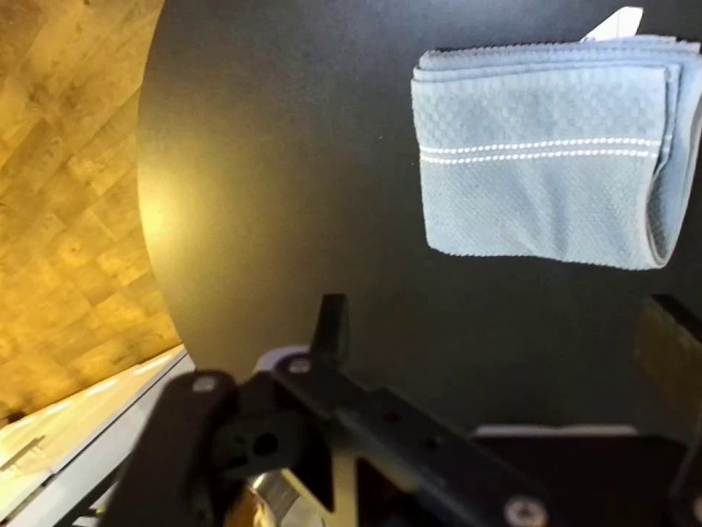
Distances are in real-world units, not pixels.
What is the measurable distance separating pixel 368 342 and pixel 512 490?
23.36 inches

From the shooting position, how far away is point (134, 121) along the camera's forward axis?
1.717m

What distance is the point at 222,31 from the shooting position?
0.529 metres

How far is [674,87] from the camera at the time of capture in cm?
35.3

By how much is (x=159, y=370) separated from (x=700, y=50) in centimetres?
194.3

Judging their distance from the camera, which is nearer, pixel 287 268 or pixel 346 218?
pixel 346 218

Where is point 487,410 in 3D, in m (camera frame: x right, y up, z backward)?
(0.164, -0.177, -0.633)

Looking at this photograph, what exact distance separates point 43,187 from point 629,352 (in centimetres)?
210.8

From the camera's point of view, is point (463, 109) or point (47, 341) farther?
point (47, 341)

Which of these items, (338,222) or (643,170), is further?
(338,222)

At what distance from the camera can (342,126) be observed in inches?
20.60

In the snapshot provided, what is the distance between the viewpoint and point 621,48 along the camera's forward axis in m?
0.367

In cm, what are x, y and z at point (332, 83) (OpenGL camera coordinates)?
(-1.7, 16.8, -50.5)

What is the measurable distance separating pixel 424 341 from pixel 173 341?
1784mm

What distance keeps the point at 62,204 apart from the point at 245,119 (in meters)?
1.758

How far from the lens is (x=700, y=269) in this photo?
440 mm

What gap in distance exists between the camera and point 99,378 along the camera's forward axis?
102.75 inches

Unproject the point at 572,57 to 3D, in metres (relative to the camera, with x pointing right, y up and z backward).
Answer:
(0.162, 0.151, -0.380)

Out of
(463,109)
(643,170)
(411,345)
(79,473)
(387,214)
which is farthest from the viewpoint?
(79,473)

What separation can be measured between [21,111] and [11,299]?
1044 millimetres

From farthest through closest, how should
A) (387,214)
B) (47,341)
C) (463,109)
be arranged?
(47,341)
(387,214)
(463,109)

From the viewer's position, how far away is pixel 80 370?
103.79 inches

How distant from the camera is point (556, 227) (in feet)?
1.444
